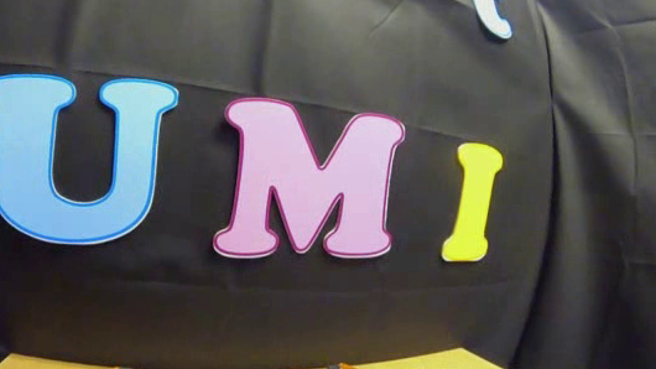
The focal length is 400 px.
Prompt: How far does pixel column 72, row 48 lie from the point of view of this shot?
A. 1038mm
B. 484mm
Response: B

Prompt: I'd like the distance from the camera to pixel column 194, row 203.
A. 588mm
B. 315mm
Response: A

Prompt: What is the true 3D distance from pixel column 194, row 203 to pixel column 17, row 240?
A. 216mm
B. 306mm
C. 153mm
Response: B

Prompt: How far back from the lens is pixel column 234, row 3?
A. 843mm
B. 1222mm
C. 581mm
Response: C

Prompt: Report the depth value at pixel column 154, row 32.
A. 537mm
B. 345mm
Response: A

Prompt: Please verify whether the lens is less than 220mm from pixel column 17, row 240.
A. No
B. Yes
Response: A

